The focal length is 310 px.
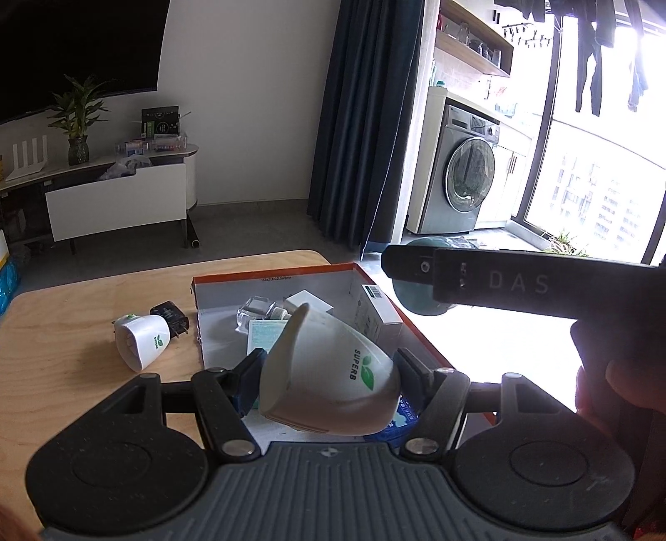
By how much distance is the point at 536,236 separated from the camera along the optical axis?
2047 millimetres

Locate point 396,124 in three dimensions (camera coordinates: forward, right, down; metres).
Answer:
(1.071, 0.255, -0.617)

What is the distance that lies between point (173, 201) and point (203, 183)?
46.5 cm

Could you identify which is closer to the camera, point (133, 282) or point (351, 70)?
point (133, 282)

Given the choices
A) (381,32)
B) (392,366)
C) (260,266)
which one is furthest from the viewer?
(381,32)

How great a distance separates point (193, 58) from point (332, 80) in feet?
2.28

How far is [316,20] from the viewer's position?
1186mm

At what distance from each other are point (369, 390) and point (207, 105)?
5.139 feet

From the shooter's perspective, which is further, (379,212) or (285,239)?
(285,239)

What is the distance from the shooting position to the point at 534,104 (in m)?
1.76

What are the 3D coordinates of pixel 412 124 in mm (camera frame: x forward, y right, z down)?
(1160, 347, -675)

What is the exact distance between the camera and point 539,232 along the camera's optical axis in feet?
6.82

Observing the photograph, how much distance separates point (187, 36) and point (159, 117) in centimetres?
42.8

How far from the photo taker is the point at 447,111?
1357mm

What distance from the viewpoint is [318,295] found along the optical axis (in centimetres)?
42.2

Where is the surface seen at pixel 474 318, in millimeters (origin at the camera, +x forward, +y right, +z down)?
(1196, 603, 143)

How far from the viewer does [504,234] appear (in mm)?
2125

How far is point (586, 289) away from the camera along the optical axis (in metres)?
0.07

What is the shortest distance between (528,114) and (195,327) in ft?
8.79

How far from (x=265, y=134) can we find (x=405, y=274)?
1.58 m

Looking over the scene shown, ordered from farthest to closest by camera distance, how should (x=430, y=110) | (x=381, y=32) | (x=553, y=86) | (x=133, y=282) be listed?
(x=553, y=86), (x=430, y=110), (x=381, y=32), (x=133, y=282)

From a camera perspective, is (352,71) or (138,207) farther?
(352,71)

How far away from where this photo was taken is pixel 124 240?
4.109 ft
